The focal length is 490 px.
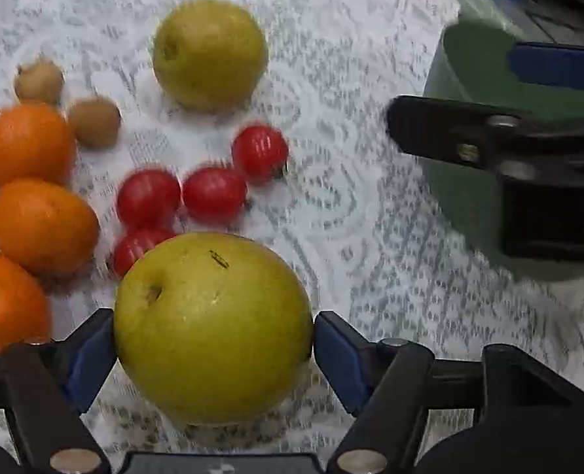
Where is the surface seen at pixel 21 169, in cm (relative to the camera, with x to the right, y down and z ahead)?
(-11.0, -2.7, 17.7)

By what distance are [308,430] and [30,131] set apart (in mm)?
171

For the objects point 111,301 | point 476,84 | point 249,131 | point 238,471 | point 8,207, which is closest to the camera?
point 238,471

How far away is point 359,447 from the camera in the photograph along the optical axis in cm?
6.9

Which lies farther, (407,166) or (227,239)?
(407,166)

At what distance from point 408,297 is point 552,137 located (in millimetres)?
169

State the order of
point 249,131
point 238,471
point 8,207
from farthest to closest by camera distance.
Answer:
point 249,131 > point 8,207 > point 238,471

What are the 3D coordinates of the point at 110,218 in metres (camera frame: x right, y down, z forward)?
(-0.083, -0.008, 0.216)

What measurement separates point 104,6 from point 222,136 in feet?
0.487

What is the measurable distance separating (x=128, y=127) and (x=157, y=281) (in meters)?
0.151

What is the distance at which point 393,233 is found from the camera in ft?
0.902

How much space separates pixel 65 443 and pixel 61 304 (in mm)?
137

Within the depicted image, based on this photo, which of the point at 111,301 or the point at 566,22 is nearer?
the point at 111,301

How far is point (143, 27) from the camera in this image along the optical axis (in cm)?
30.6

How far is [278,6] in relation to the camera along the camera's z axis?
1.249 feet

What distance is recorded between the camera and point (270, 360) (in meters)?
0.126

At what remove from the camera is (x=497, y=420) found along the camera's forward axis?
71 millimetres

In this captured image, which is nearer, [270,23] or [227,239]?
[227,239]

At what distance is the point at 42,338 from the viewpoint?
0.156 metres

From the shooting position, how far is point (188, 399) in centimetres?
12.3

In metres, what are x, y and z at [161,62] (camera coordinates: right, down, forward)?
(-0.067, -0.091, 0.237)

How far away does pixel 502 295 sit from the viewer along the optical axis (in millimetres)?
280

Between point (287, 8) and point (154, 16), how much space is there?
0.122 m
